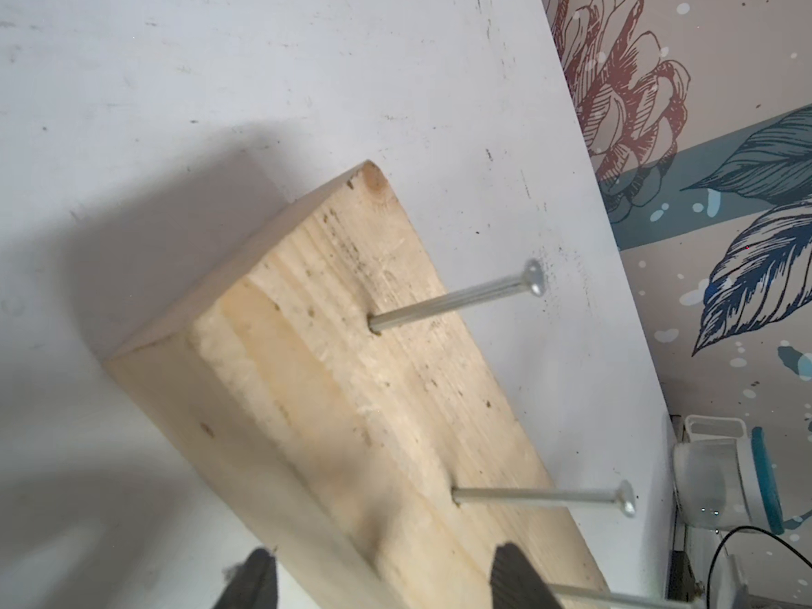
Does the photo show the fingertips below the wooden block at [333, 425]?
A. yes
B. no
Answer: A. yes
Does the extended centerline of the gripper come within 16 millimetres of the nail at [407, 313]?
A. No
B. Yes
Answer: A. No
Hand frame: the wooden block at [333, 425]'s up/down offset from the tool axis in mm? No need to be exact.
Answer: 20 millimetres up
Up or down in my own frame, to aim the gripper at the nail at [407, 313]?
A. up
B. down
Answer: A. up
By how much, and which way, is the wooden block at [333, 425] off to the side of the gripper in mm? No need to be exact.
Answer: 11 millimetres left
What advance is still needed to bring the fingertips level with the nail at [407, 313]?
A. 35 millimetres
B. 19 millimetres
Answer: A. 35 millimetres
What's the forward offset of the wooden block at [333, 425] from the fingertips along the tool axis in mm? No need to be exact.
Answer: 17 millimetres
